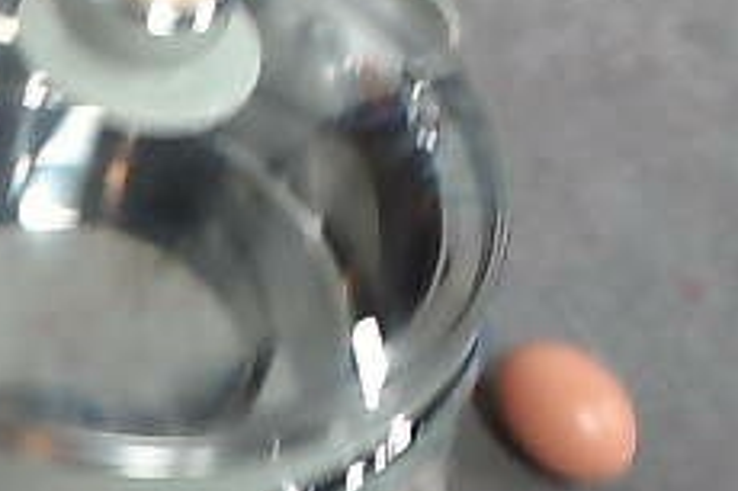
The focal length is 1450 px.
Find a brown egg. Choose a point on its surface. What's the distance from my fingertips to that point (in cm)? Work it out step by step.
Where the fingertips would meet: at (331, 428), depth ≈ 13.3 cm
Brown egg: at (559, 405), depth ≈ 53.5 cm
Forward = object depth - fingertip depth = 53.5 - 13.3 = 40.2 cm
Right of the fingertips ≈ 8.4 cm
Down from the fingertips ≈ 7.3 cm
Distance = sqrt(forward^2 + right^2 + down^2) = sqrt(40.2^2 + 8.4^2 + 7.3^2) = 41.7 cm
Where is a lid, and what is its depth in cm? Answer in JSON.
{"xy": [104, 165], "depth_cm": 53.2}
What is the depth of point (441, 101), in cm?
48.0
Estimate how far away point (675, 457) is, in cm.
57.5
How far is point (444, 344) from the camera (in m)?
0.41
